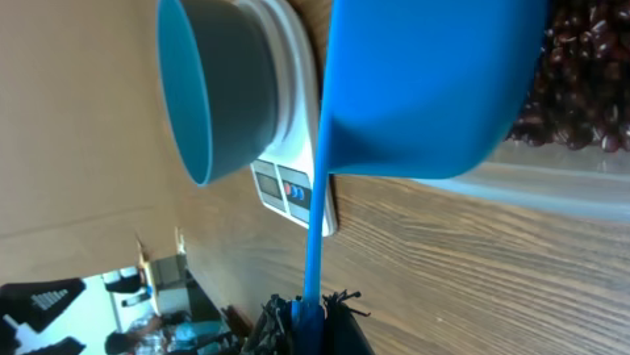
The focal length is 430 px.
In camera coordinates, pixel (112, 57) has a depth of 1060mm.
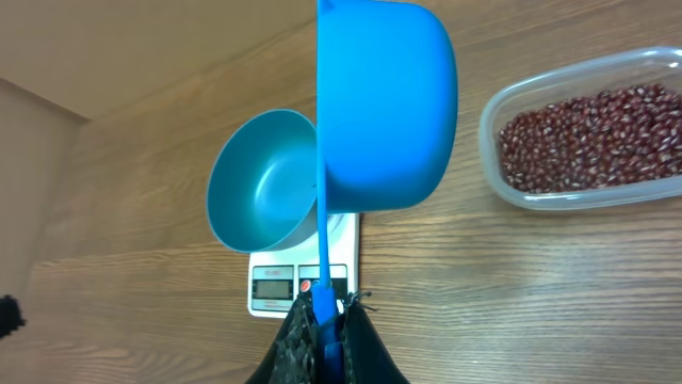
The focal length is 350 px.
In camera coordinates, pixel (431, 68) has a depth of 96mm.
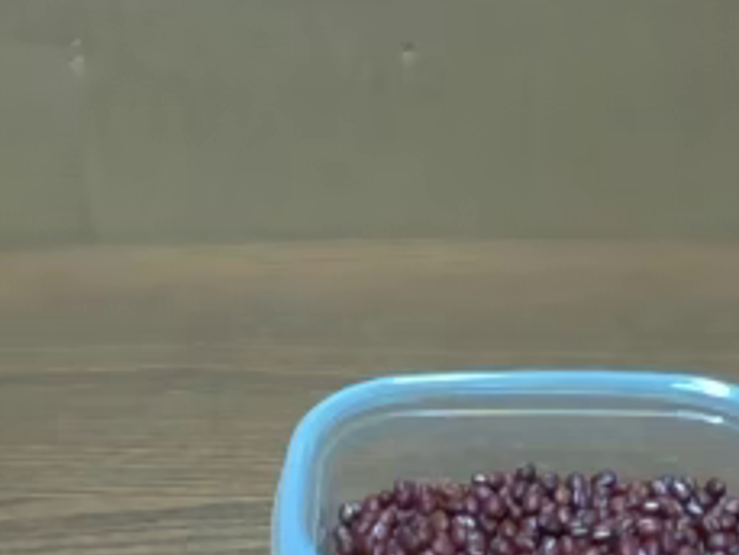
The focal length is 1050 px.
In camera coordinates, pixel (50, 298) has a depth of 571mm.
